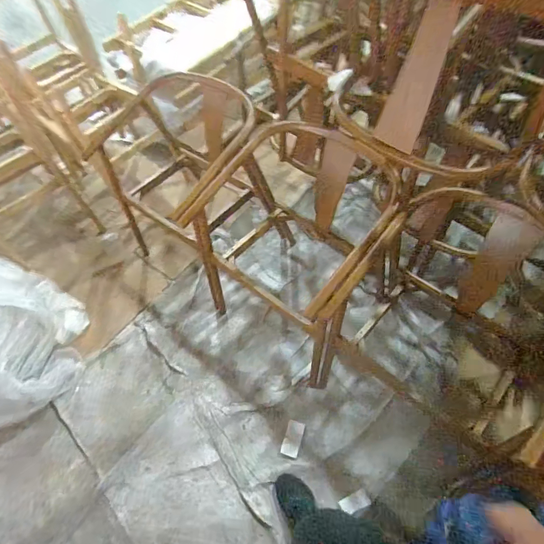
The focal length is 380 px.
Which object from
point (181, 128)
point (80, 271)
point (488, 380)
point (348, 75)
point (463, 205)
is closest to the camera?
point (348, 75)

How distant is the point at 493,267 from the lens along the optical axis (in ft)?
4.210

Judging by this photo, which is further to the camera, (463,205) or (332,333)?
(463,205)

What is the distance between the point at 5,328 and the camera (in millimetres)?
1400

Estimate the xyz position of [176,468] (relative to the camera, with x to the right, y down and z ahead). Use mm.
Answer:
(-349, 719, 1380)

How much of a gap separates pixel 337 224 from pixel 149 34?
156.7cm

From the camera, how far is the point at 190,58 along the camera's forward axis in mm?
2251

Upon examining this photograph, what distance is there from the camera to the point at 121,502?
4.421 feet

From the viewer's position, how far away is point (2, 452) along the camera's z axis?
4.451ft

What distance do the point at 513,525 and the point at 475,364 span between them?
2.602 ft

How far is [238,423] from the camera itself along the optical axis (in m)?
1.397

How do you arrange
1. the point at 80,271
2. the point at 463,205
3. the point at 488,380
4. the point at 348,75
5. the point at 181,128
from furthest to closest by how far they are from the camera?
the point at 181,128
the point at 80,271
the point at 463,205
the point at 488,380
the point at 348,75

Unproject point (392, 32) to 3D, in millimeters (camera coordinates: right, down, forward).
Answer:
(332, -660, 1040)

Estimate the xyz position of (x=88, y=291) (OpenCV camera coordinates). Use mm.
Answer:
(-900, 95, 1844)

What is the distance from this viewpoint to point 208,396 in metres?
1.487

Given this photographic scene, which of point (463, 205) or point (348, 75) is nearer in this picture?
point (348, 75)

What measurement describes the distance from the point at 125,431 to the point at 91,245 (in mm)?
954

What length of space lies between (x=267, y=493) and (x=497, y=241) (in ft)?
3.790

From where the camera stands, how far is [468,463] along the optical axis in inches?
46.13

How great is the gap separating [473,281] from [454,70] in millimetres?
720

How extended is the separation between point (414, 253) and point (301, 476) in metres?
0.968

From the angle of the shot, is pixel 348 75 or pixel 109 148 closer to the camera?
pixel 348 75

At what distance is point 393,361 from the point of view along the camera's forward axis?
146.6 cm
